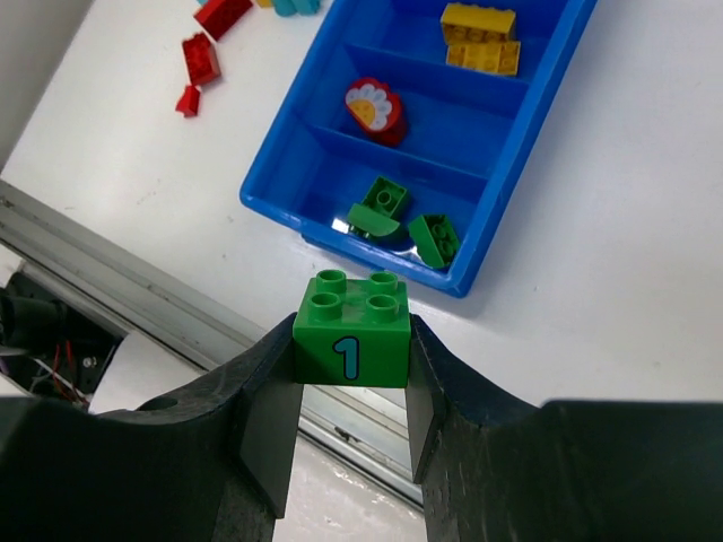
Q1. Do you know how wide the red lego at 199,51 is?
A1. 3.4 cm

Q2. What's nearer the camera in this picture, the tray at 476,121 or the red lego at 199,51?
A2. the tray

